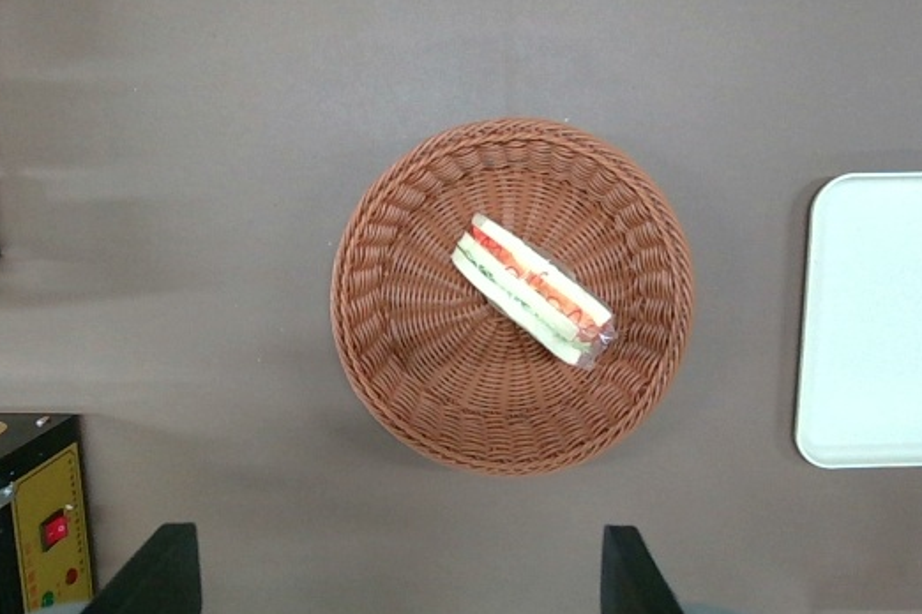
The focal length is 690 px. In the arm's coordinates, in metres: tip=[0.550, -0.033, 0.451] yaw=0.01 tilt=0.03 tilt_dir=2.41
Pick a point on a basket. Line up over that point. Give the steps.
Basket: pixel (435, 360)
Spot straight below the gripper: (450, 302)
Offset right in the image ≈ -0.015 m
Offset up in the image ≈ -0.053 m
Image right, in the arm's axes = (cos(yaw), sin(yaw)) = (cos(0.01), sin(0.01)) = (1.000, 0.010)
Image up, in the arm's axes = (-sin(yaw), cos(yaw)) = (-0.010, 1.000)
Move = offset right × image right + offset up × image up = -0.015 × (1.000, 0.010) + (-0.053) × (-0.010, 1.000) = (-0.014, -0.053) m
Target = tip + move = (0.550, -0.033) + (-0.014, -0.053) = (0.536, -0.086) m
Distance to move = √((-0.014)² + (-0.053)²) = 0.055 m
Lined up to begin with (within 0.02 m)? 0.055 ≥ 0.02, so no
